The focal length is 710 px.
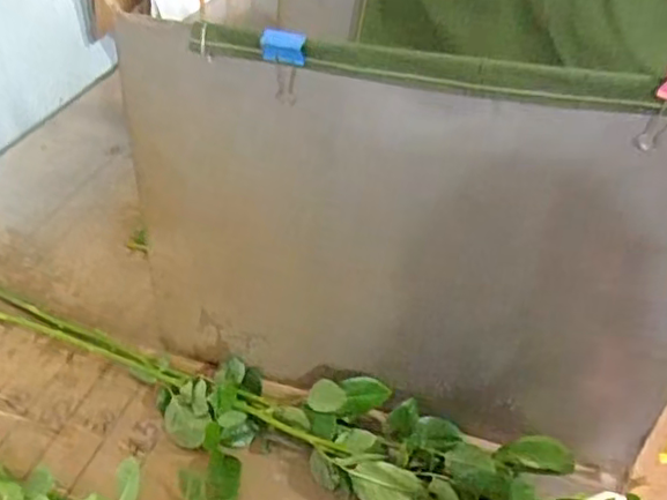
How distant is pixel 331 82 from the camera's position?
0.544 metres

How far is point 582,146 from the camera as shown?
0.535 m

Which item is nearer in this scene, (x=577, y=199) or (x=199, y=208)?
(x=577, y=199)

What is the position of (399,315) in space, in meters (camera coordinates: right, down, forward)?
(0.062, 0.065, 0.700)

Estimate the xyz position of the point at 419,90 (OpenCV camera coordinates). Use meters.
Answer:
(0.060, -0.114, 0.527)

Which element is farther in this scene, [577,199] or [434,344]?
[434,344]

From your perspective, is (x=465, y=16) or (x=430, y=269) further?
(x=465, y=16)

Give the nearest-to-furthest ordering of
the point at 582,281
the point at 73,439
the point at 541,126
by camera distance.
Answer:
the point at 541,126
the point at 582,281
the point at 73,439

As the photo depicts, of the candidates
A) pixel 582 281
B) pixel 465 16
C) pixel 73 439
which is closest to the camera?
pixel 582 281

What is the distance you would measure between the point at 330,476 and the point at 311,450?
3.4 cm

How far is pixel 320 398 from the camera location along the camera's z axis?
71.0 cm

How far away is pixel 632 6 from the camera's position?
838 mm

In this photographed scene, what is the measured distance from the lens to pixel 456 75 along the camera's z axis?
0.513m

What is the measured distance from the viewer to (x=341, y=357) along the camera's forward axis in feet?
2.432

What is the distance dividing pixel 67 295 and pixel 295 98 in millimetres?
485

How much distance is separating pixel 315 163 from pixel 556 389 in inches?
12.44

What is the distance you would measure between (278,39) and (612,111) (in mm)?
236

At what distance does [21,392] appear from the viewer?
744 millimetres

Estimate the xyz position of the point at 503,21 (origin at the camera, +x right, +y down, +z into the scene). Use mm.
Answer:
(212, -289, 950)

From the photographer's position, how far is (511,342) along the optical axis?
0.685 metres

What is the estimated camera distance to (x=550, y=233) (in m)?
0.603

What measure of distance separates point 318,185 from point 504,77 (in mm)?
188

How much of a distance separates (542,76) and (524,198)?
0.113 m
